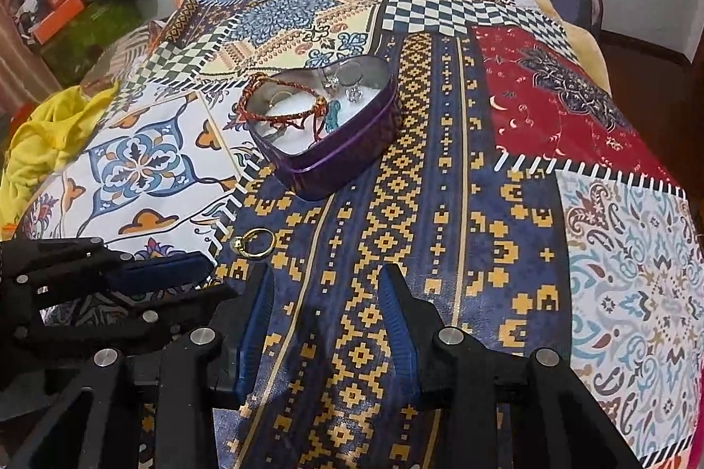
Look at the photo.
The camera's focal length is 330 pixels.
Could you tell me the width of the heart-shaped jewelry box? 3.5 in
As seen in the photo, which lies farther from the camera: the patchwork bedspread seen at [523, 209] or the heart-shaped jewelry box? The heart-shaped jewelry box
